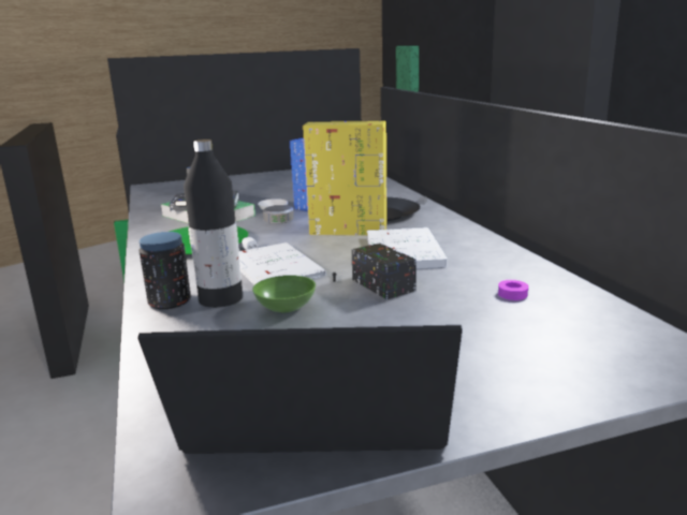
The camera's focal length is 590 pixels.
Operator: Which is nearer to us in this shot, the spot at pixel (327, 395) or the box at (346, 177)?
[A] the box at (346, 177)
[B] the spot at pixel (327, 395)
Robot: [B]
Operator: Which would the camera see as farther away: the book at (277, 263) or the spot at pixel (526, 188)?
[A] the spot at pixel (526, 188)
[B] the book at (277, 263)
Robot: [A]
Operator: What's the distance from my viewpoint to the bowl at (284, 290)?
[A] 1.17 m
[B] 2.46 m
[C] 0.55 m
Robot: [A]
